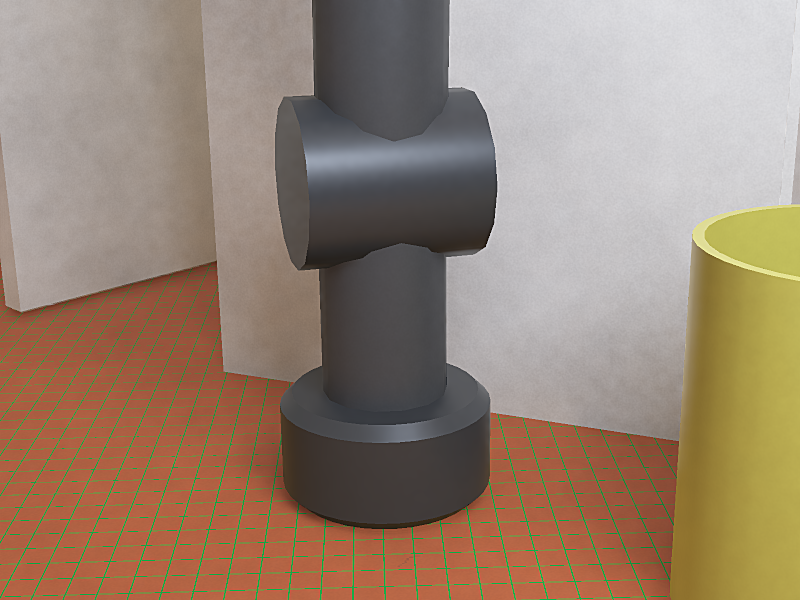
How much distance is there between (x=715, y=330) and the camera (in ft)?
0.949

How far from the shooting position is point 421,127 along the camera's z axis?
1.137ft

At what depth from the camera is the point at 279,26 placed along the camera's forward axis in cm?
44.7

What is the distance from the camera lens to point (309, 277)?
0.473 meters

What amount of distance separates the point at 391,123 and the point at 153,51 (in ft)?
0.957

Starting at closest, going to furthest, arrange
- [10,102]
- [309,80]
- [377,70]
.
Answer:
[377,70] < [309,80] < [10,102]

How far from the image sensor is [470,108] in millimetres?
356

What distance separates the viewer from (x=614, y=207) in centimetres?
41.5

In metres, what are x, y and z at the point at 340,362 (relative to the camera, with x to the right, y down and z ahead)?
(-0.018, 0.019, 0.372)

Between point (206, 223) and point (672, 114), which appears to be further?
point (206, 223)

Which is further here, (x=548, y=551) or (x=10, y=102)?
(x=10, y=102)

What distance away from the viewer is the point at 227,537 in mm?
368

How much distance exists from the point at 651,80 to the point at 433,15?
95 mm

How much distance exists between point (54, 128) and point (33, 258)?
0.063 metres

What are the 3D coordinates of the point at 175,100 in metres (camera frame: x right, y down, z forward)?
(-0.115, -0.102, 0.614)

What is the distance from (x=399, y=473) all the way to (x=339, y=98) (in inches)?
4.44

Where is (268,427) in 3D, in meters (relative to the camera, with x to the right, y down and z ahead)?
(-0.049, 0.047, 0.447)

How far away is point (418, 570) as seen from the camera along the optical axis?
0.348 meters

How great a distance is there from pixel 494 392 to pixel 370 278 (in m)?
0.114

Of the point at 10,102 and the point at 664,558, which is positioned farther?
the point at 10,102

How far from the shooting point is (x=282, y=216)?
0.381 metres

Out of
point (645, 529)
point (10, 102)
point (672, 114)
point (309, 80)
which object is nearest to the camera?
point (645, 529)

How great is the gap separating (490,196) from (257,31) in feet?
0.475
